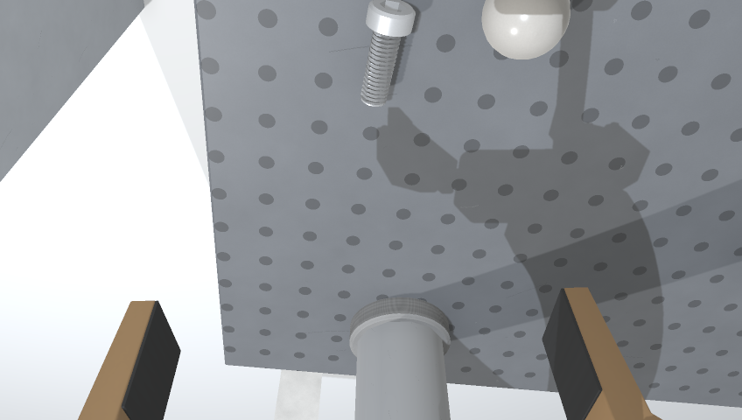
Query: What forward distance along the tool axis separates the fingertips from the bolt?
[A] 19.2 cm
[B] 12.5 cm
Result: A
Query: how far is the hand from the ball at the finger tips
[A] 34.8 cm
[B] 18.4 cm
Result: B
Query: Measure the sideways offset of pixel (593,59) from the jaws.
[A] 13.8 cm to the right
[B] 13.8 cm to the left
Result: A
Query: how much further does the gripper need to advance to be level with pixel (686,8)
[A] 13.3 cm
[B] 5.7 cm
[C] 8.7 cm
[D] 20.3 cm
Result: D
